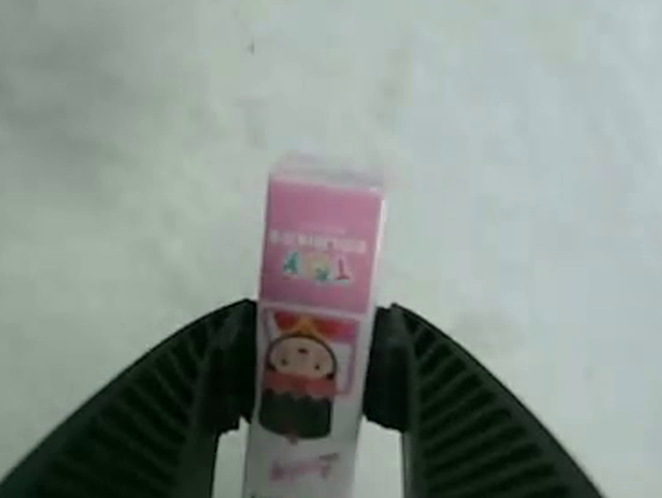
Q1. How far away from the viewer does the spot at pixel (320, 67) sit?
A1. 0.202 meters.

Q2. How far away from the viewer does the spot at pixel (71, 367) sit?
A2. 0.246 meters.

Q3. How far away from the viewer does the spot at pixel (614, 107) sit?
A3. 0.204 meters.

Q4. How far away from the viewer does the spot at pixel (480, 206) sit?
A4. 0.218 meters.

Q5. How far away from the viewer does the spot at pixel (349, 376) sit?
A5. 0.131 meters.

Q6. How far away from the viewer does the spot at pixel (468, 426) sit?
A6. 0.105 meters.

